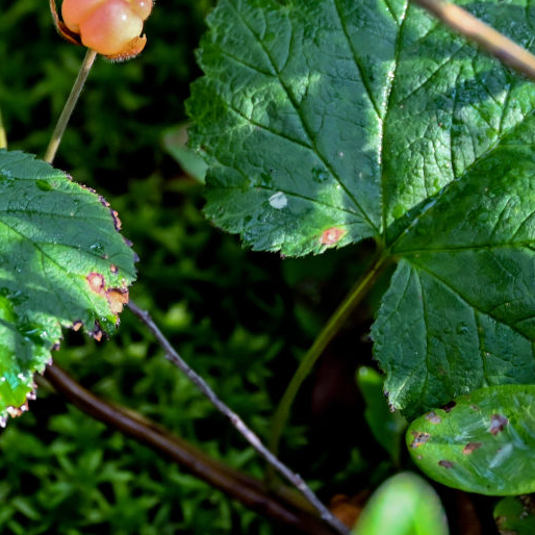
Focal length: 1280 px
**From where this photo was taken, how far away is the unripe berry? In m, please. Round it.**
0.21m

